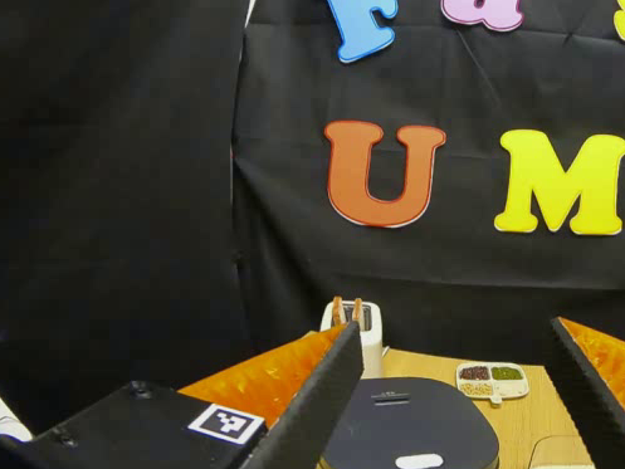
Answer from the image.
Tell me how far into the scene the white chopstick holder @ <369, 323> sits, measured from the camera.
It's 77.6 centimeters away.
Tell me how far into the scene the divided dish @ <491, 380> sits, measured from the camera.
It's 71.8 centimeters away.
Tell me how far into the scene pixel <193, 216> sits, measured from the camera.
It's 100.6 centimeters away.
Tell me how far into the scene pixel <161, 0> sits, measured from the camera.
It's 75.8 centimeters away.
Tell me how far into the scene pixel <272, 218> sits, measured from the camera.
It's 107.8 centimeters away.
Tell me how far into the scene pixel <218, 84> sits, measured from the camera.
It's 97.0 centimeters away.
